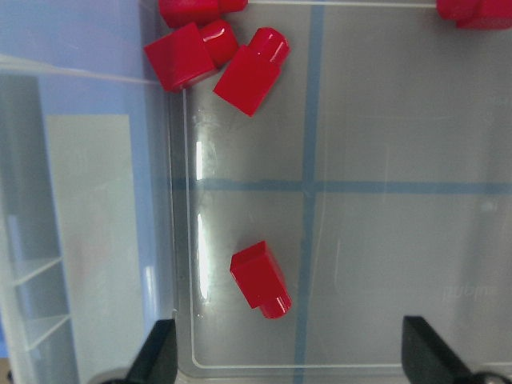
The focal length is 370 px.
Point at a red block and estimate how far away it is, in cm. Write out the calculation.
Position in the image: (254, 270)
Opposite edges: (245, 250), (278, 317)
Size in pixels = sqrt((278 - 245)^2 + (317 - 250)^2) = 75 px
True size ≈ 5.9 cm
Distance = focal length * true size / size in pixels = 370 * 5.9 / 75 = 29.1 cm
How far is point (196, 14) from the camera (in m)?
0.248
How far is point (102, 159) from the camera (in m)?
0.198
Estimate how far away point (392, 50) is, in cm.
28.5
